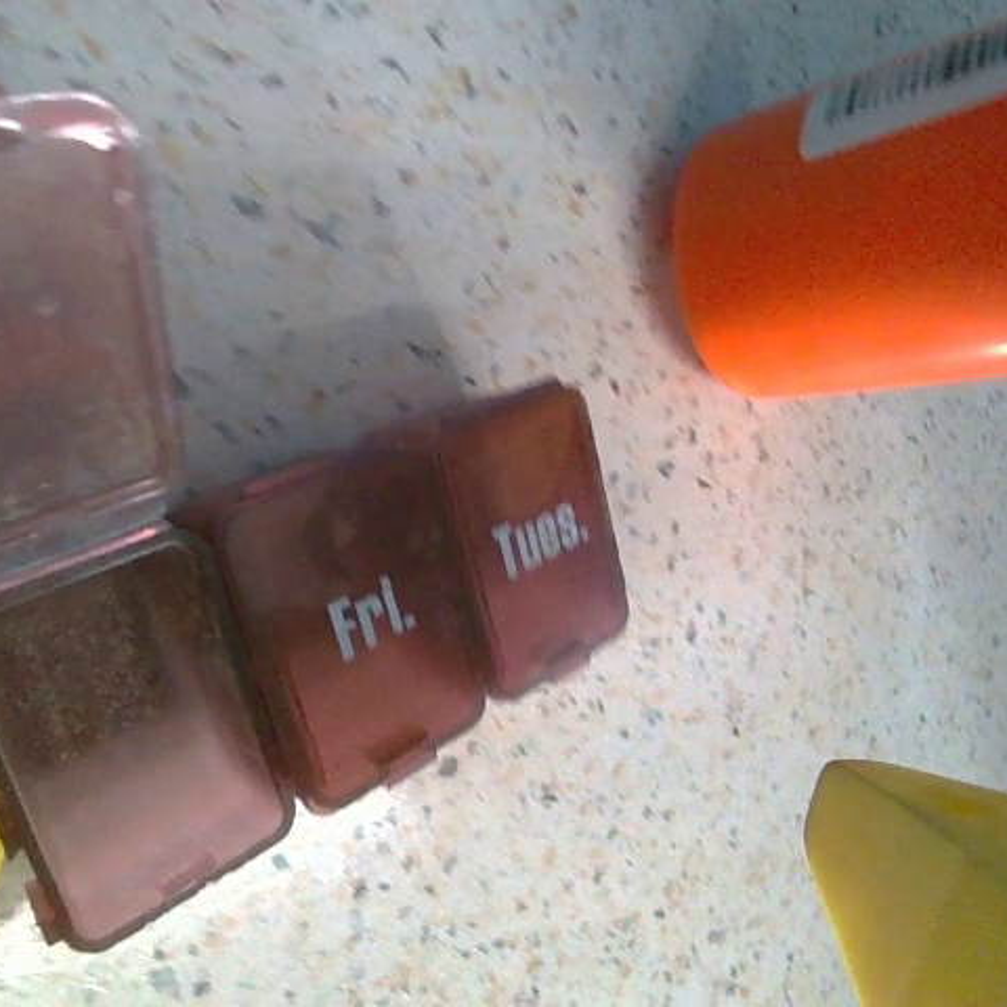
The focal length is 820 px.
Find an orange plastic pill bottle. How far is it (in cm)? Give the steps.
Pixel: (873, 252)
Endpoints: (860, 72), (888, 388)
Apparent span = sqrt((888 - 860)^2 + (388 - 72)^2) = 317 px
Actual span: about 4.9 cm
Depth = focal length * actual span / apparent span = 820 * 4.9 / 317 = 12.7 cm
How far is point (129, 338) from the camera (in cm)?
7.3
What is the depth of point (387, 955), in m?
0.127
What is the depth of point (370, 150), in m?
0.120
